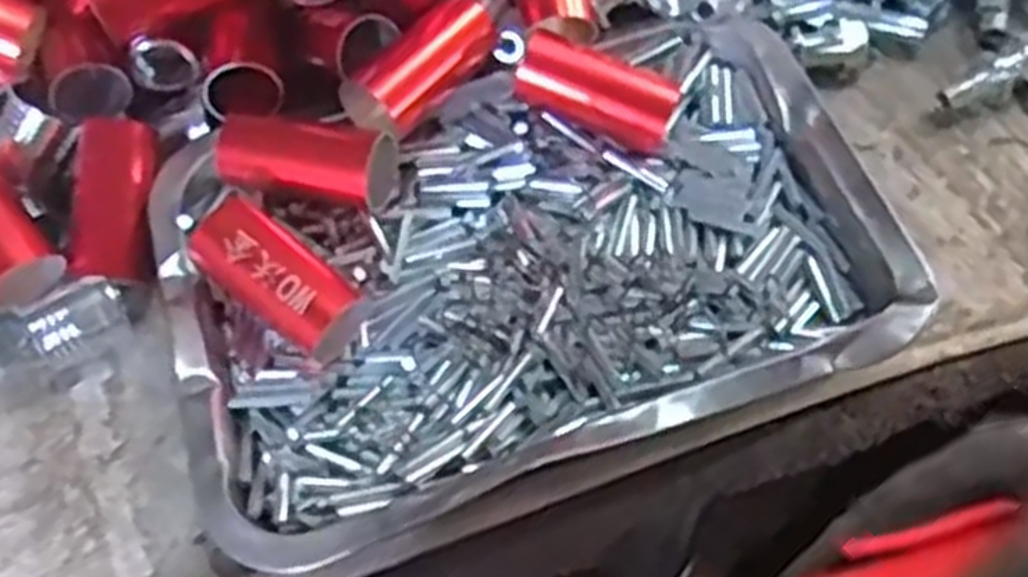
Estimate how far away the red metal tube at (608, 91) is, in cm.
41.7
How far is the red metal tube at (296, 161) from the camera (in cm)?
40.3
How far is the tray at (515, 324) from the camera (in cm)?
39.5
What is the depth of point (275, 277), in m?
0.372
